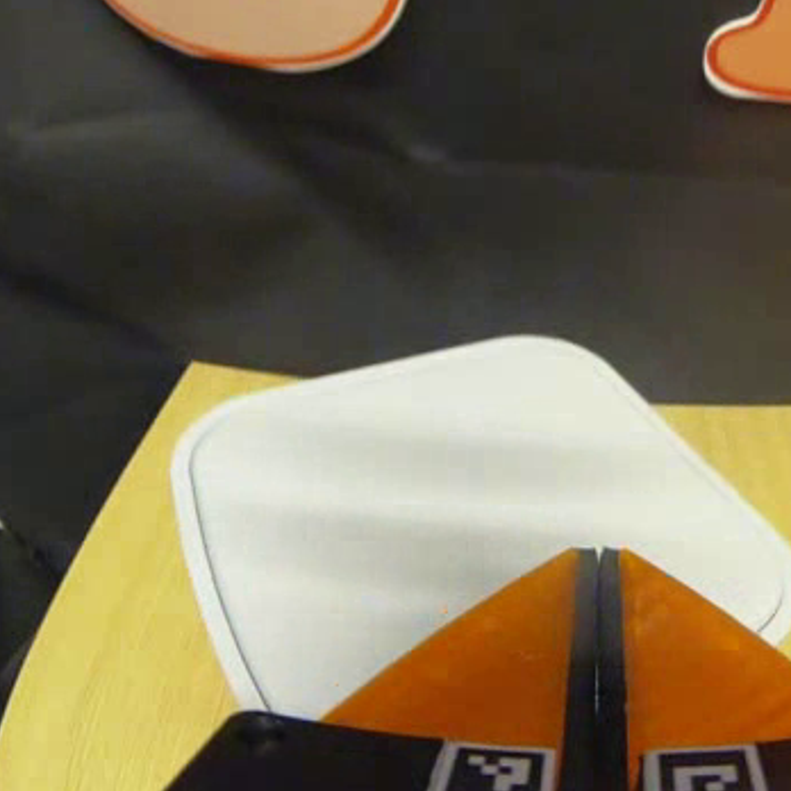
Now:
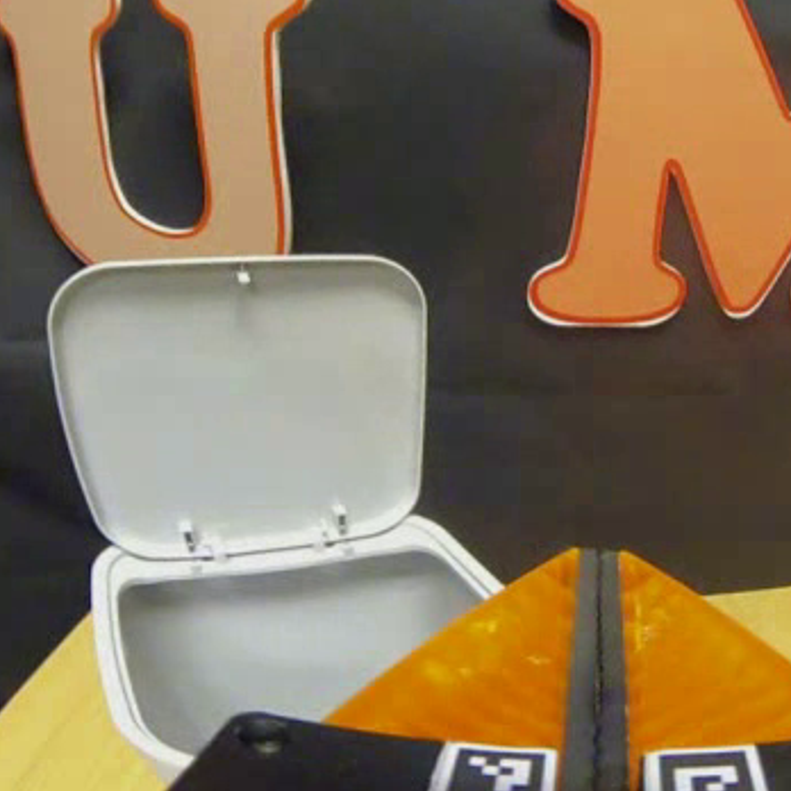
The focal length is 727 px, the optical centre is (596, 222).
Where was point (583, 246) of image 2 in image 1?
[778, 4]
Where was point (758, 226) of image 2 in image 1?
out of view
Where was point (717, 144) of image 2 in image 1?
out of view
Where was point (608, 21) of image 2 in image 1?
out of view
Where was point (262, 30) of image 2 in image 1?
out of view
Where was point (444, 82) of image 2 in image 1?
out of view
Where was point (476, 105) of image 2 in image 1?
out of view
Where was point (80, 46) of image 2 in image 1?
out of view
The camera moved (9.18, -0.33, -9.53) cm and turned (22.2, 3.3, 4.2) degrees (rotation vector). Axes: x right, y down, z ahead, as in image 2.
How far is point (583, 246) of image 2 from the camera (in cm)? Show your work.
In image 1: (778, 4)
Lens distortion: too large to triangulate
Depth ≈ 54.9 cm
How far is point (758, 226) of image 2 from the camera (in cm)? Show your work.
In image 1: out of view, so can't triangulate
Depth ≈ 56.4 cm
